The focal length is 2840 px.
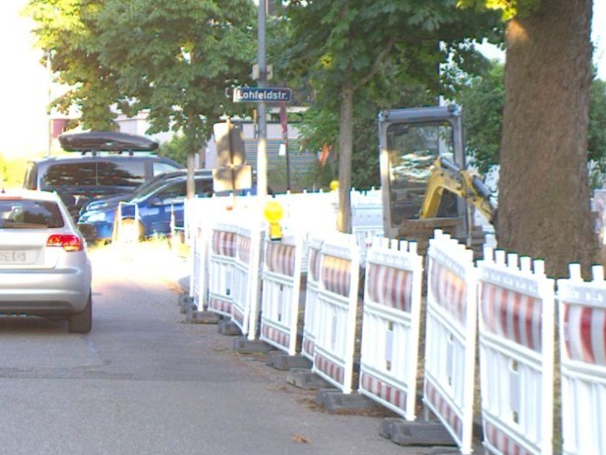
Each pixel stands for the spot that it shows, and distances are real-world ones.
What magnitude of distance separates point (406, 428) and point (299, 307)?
7.46 metres

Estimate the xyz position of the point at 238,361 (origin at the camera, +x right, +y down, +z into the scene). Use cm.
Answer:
(-53, 108, 2307)

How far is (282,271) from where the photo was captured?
25435mm

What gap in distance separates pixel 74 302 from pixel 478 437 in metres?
11.6

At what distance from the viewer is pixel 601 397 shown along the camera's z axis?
12.8 m

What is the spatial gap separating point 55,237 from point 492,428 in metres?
12.4

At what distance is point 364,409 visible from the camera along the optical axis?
18.8 metres

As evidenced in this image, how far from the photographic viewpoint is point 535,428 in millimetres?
14202

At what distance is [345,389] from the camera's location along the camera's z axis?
2055 cm

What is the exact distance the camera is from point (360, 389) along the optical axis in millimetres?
19087

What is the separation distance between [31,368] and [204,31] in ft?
118

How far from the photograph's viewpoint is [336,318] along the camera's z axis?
75.9ft

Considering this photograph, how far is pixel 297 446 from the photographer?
52.6 feet

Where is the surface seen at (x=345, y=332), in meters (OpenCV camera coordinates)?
(0.31, 0.78, 21.05)

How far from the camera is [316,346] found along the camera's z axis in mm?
23279

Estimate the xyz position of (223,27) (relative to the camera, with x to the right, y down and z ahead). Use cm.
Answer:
(-158, -399, 5712)
